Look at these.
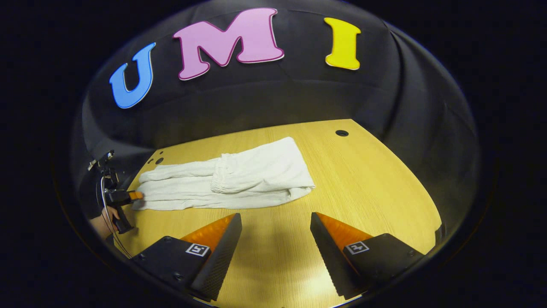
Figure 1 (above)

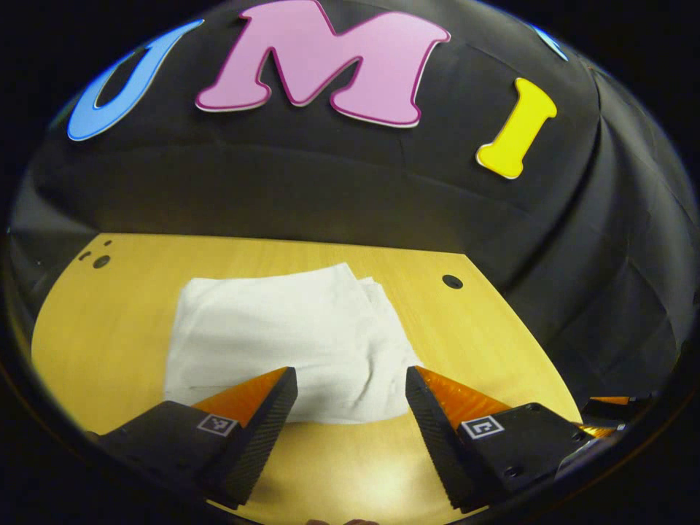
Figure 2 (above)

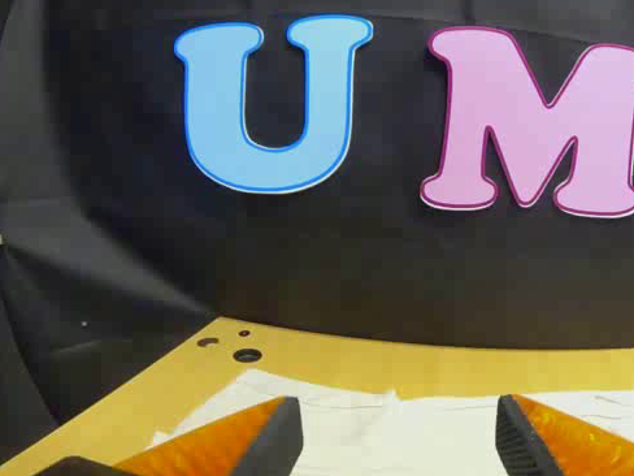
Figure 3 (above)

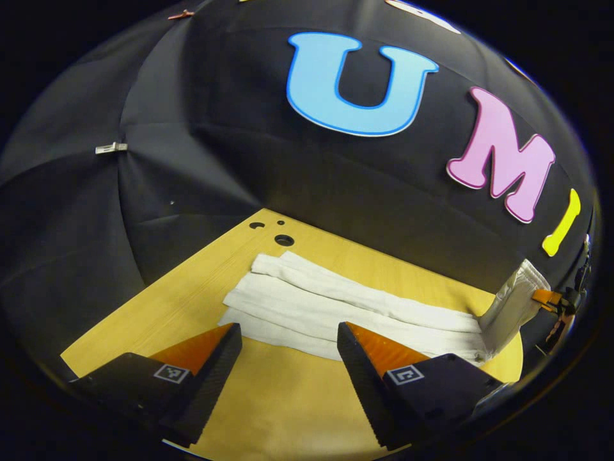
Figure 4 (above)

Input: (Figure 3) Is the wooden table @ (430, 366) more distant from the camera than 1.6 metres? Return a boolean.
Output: false
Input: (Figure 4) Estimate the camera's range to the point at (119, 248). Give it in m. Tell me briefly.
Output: Close to 0.453 metres.
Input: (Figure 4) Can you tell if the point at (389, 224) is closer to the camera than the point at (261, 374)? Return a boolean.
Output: false
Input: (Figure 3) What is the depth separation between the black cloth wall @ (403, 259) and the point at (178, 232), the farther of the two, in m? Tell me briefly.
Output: by 0.101 metres
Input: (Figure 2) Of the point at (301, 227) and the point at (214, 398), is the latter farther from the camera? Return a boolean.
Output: false
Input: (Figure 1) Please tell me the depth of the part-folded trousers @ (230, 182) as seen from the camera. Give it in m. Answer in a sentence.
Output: I'd estimate 0.343 metres.
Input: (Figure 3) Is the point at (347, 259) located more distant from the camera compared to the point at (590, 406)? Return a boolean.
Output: true
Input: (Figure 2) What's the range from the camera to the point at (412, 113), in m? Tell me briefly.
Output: Roughly 0.291 metres.
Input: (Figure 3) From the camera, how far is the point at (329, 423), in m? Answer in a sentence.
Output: The depth is 0.534 metres.
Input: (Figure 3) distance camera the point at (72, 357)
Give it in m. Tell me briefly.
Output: Looks like 0.794 metres.
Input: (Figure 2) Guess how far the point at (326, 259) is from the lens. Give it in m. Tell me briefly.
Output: 0.498 metres, roughly.
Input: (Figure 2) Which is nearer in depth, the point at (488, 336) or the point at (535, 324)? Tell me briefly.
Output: Looks like the point at (488, 336).
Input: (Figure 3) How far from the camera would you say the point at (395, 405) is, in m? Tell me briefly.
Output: Somewhere near 0.562 metres.
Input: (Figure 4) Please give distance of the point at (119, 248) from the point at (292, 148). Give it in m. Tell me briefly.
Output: Best guess: 0.640 metres.
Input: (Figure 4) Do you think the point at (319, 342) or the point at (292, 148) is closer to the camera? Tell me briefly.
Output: Looks like the point at (319, 342).
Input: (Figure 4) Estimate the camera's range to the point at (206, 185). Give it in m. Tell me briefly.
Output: Maybe 0.574 metres.
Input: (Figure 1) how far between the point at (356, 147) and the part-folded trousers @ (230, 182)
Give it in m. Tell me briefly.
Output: Around 0.442 metres.
